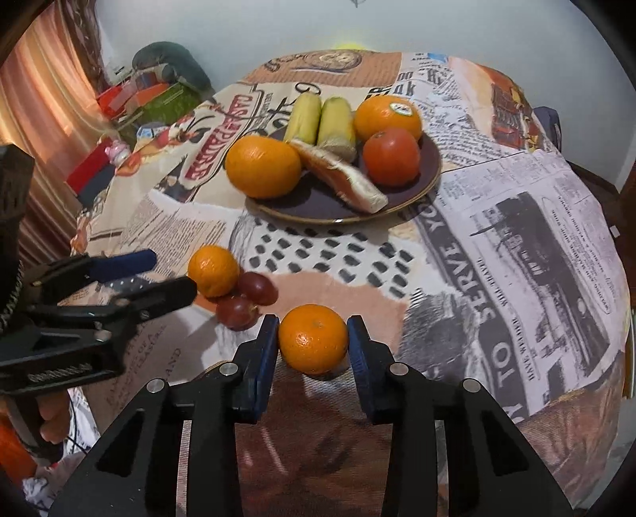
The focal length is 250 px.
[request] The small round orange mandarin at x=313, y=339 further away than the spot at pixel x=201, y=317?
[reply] No.
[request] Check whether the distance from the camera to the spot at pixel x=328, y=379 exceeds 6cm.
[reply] Yes.
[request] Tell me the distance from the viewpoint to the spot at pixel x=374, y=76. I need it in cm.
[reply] Approximately 36.3cm.
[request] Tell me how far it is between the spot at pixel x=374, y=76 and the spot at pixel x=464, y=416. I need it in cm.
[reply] Approximately 51.7cm.
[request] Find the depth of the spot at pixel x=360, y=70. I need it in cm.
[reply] Approximately 38.3cm.
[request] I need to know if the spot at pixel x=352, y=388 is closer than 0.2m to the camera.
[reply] Yes.
